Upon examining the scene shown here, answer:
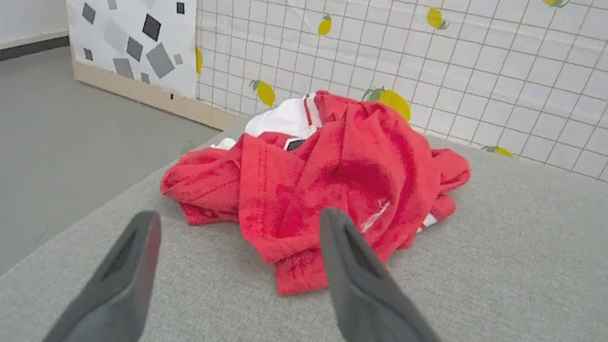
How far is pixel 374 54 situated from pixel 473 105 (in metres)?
0.244

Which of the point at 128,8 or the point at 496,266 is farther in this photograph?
the point at 128,8

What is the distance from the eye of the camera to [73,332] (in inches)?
2.62

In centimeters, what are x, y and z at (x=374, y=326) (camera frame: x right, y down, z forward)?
(1.4, 3.1, 8.7)

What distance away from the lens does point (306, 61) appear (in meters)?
1.105

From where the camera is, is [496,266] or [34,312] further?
[496,266]

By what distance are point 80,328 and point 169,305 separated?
190 millimetres

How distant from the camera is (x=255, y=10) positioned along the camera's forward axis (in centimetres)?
109.9

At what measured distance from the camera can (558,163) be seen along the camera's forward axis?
0.971m

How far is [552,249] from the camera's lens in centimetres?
35.0

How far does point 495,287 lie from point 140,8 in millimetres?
1262

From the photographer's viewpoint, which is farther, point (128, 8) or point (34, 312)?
point (128, 8)

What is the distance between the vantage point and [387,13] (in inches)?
38.94

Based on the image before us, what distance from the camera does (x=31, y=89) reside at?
1435 millimetres

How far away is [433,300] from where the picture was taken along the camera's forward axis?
281 mm

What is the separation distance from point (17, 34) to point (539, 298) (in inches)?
80.49

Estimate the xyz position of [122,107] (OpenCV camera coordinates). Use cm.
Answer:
(-63.5, -22.7, 138.6)

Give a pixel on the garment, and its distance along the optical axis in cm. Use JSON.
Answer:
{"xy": [337, 175], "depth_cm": 29.5}
